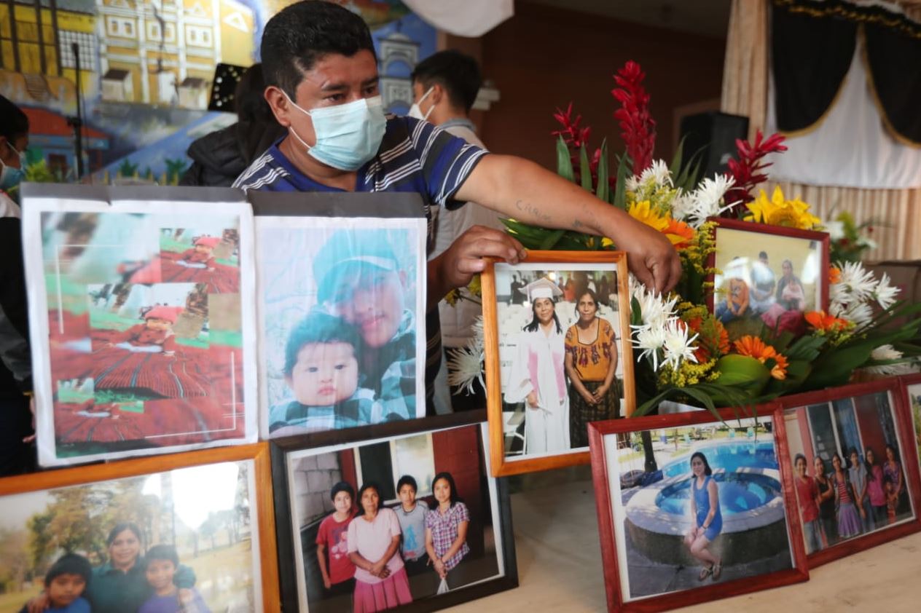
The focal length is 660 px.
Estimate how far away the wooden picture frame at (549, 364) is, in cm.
81.3
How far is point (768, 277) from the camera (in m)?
1.07
